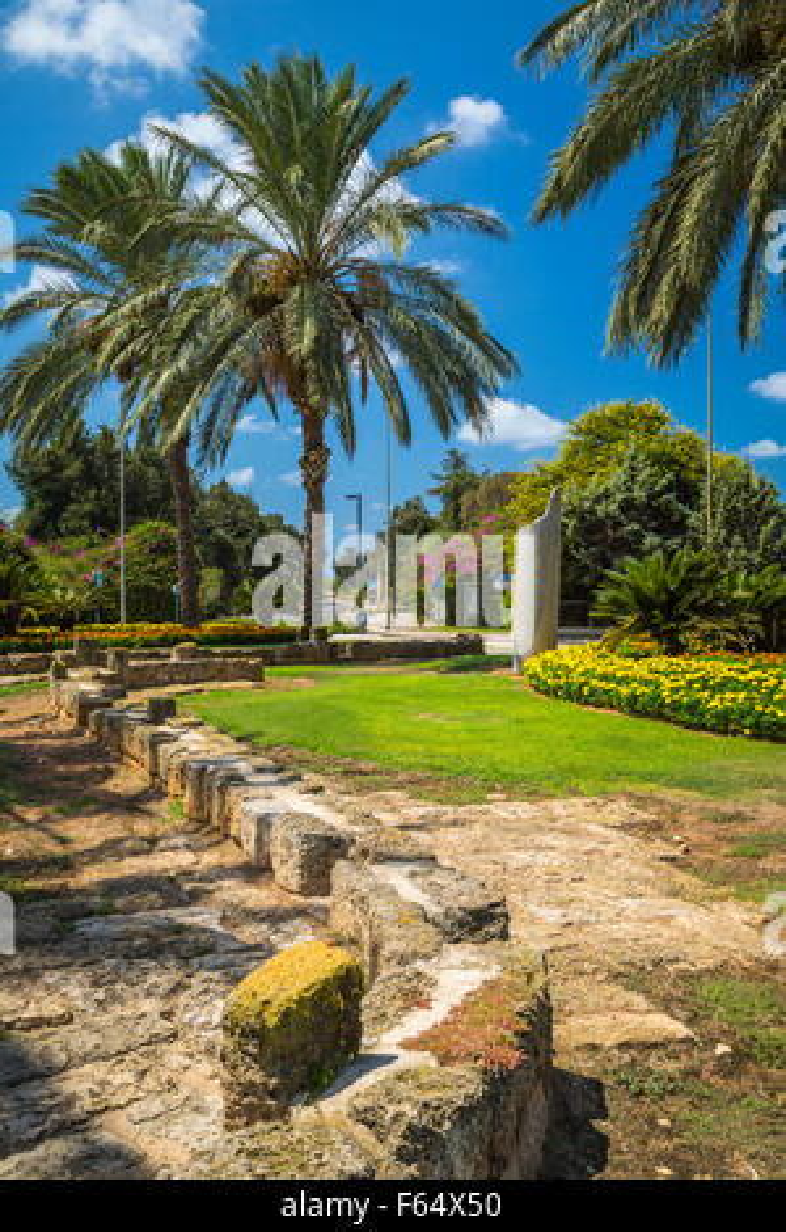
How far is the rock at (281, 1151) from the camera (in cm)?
147.7
